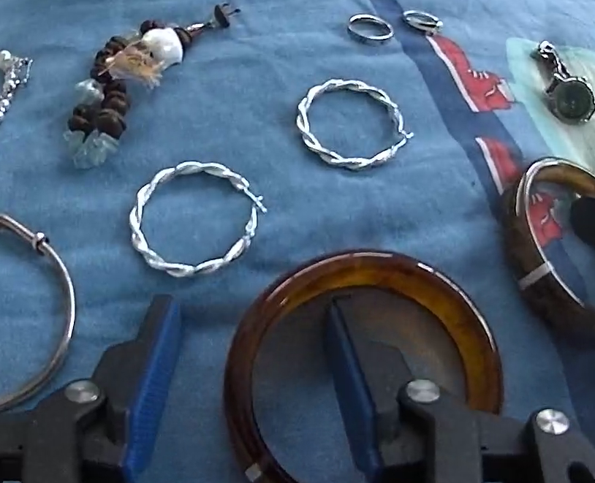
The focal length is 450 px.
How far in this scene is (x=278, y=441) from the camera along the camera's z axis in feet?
0.357

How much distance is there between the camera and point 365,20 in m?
0.188

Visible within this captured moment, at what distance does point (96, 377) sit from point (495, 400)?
9.9 centimetres

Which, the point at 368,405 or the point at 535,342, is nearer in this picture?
the point at 368,405

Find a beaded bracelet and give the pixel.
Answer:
(115, 94)

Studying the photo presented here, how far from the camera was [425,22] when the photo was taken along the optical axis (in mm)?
195

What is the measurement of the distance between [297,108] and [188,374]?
97 millimetres

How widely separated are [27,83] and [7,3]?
0.079m

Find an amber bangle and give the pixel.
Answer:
(450, 318)

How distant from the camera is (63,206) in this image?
0.132m

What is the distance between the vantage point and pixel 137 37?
0.165 m

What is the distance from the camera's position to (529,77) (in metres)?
0.189

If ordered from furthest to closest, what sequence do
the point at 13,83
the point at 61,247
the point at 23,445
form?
the point at 13,83 > the point at 61,247 > the point at 23,445

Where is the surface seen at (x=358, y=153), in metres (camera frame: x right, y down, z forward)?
(0.021, -0.030, 0.150)

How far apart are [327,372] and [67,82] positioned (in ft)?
0.480

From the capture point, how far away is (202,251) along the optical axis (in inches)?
5.09

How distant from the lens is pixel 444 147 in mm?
157

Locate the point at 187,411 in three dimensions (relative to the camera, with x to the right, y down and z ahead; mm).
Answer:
(-27, 45, 108)

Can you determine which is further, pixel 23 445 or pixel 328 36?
pixel 328 36
